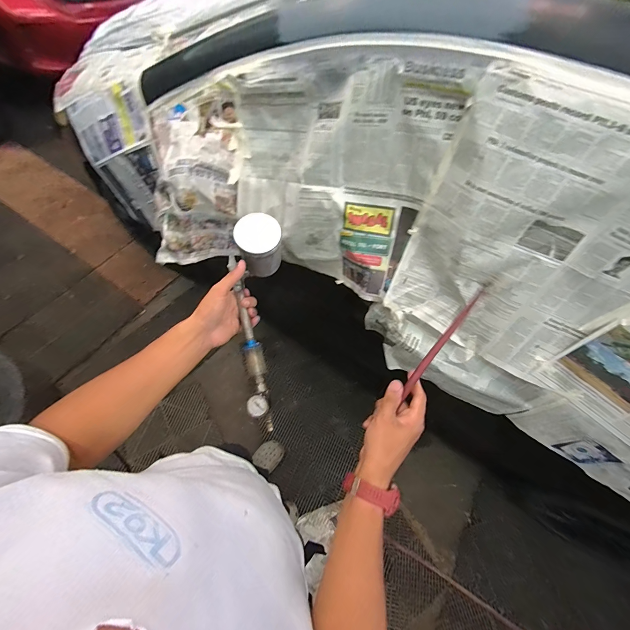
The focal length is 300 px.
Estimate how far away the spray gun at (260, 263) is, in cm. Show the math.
Edge pixels: (259, 212), (249, 414)
Real span ≈ 38.2 cm
Span in pixels = √((259 - 249)² + (414 - 212)²) = 202 px
Distance from the camera = focal length × real span / span in pixels = 300 × 38.2 / 202 = 56.7 cm
